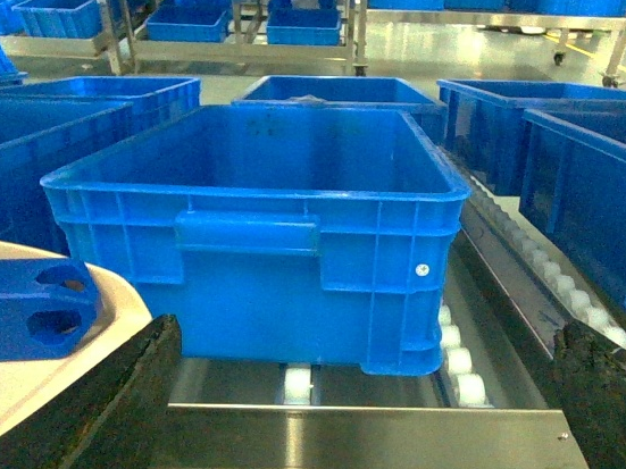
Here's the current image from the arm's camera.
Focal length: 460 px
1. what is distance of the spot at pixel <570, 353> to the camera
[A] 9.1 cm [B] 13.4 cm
A
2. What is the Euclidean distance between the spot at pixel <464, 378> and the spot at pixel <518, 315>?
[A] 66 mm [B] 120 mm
B
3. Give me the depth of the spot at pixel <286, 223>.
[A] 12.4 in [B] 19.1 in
A
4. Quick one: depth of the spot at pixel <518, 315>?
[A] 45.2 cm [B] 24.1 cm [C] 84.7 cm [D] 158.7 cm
A
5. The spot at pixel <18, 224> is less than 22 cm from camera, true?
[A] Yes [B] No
B
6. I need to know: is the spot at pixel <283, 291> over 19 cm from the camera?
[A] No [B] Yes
B
